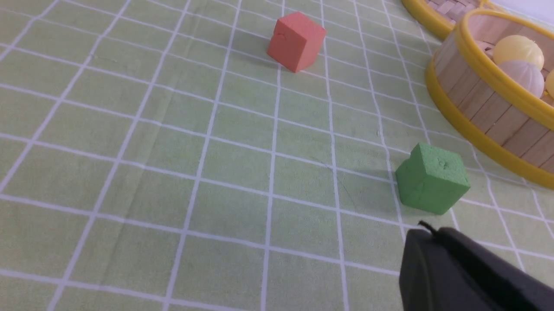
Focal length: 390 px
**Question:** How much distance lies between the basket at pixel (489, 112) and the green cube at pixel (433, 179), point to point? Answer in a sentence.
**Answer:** The segment joining the basket at pixel (489, 112) and the green cube at pixel (433, 179) has a length of 0.135 metres.

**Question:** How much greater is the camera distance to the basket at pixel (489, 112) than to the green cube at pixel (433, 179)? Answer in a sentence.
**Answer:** Subtracting the depth of the green cube at pixel (433, 179) from that of the basket at pixel (489, 112) gives 0.088 metres.

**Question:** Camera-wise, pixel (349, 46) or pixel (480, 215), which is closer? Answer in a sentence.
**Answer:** When pixel (349, 46) and pixel (480, 215) are compared by distance to the camera, the closer is pixel (480, 215).

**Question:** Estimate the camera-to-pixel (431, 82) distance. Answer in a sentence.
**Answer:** The distance between the lens and pixel (431, 82) is 0.416 metres.

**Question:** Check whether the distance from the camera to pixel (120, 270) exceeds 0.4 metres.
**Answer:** no

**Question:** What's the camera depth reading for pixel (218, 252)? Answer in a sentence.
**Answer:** Pixel (218, 252) is at a depth of 0.211 metres.

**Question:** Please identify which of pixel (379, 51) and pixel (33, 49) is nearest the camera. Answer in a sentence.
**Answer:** Comparing pixel (379, 51) and pixel (33, 49), the smaller distance from the camera belongs to pixel (33, 49).

